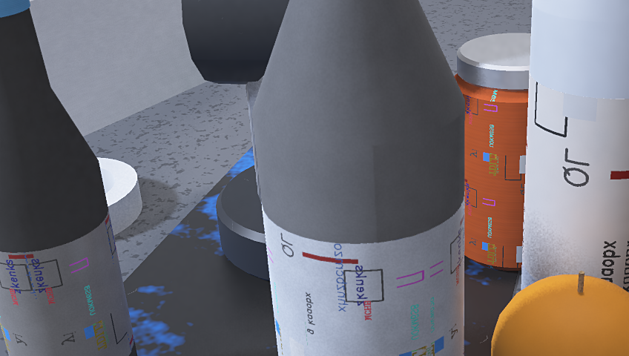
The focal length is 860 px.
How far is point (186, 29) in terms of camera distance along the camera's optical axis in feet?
1.640

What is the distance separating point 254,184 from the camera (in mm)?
601

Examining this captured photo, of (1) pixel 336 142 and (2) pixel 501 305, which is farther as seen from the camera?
(2) pixel 501 305

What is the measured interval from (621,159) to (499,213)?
12.3 centimetres

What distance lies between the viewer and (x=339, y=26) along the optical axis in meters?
0.273

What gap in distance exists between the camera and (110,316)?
0.406 m

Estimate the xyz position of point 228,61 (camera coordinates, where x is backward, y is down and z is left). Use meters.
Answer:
(-0.508, -0.069, 0.051)

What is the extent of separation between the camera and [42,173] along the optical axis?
1.196 ft

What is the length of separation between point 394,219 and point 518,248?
0.262 meters

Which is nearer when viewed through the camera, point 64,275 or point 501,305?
point 64,275

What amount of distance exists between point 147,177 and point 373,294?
0.444 m

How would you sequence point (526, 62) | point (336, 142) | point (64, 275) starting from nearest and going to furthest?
point (336, 142), point (64, 275), point (526, 62)

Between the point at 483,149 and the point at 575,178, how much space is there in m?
0.096

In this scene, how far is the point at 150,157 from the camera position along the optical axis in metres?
0.748

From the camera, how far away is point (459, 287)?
32.2 centimetres

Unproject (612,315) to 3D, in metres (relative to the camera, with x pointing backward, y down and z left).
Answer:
(-0.380, 0.061, -0.132)

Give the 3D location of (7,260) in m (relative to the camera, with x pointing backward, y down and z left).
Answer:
(-0.376, 0.036, 0.135)

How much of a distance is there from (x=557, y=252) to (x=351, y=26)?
0.221m

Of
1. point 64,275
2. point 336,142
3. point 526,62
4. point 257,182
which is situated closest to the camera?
point 336,142

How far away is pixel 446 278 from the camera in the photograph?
310mm

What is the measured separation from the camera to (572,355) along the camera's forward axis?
1.222 ft

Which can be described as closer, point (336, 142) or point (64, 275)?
point (336, 142)
